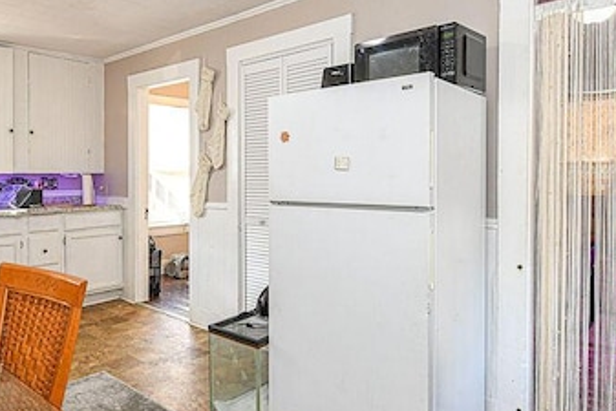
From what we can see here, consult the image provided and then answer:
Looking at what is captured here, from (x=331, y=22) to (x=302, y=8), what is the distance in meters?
0.31

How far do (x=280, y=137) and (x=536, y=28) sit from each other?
1306mm

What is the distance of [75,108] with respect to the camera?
4.73 m

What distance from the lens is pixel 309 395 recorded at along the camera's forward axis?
2.40m

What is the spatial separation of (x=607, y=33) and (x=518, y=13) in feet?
1.23

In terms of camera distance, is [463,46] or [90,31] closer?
[463,46]

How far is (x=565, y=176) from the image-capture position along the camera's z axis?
8.27ft

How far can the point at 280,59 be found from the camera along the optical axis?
11.4 feet

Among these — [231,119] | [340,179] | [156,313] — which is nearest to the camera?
[340,179]

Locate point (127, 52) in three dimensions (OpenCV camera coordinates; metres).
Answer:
(-1.81, -1.53, 4.64)

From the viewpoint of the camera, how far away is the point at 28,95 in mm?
4320

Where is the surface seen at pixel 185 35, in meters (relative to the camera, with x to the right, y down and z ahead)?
(-1.07, -1.47, 4.10)

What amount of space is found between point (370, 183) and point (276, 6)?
1.91m

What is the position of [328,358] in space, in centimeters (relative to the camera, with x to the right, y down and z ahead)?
(7, 70, 234)

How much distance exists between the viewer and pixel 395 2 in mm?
2945

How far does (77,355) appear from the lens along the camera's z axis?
3.38 meters

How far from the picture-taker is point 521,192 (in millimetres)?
2585

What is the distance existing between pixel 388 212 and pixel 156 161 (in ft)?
15.2

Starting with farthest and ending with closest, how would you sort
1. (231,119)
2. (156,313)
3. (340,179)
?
1. (156,313)
2. (231,119)
3. (340,179)

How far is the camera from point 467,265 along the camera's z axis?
7.91 feet

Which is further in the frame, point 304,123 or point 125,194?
point 125,194

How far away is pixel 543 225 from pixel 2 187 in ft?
14.4

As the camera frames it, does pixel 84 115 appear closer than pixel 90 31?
No
